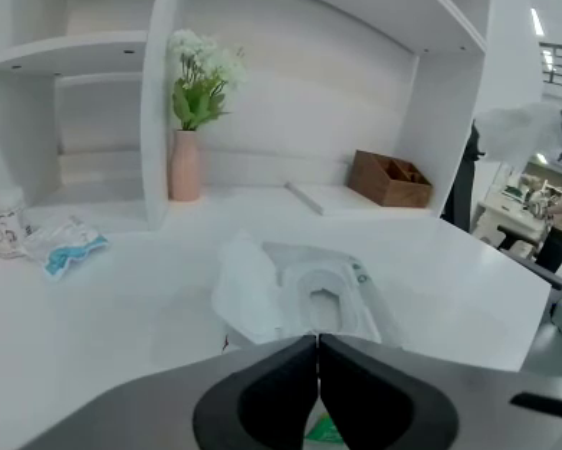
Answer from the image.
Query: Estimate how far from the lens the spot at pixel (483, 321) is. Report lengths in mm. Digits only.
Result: 182
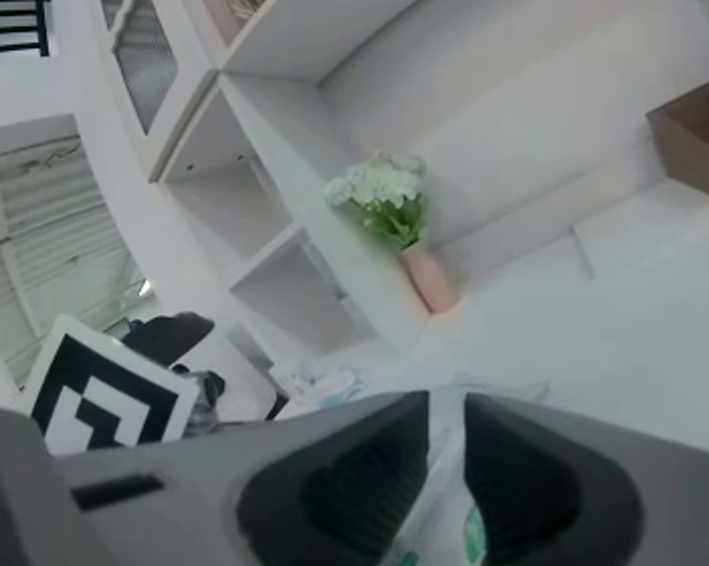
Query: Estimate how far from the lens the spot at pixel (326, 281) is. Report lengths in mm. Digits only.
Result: 754
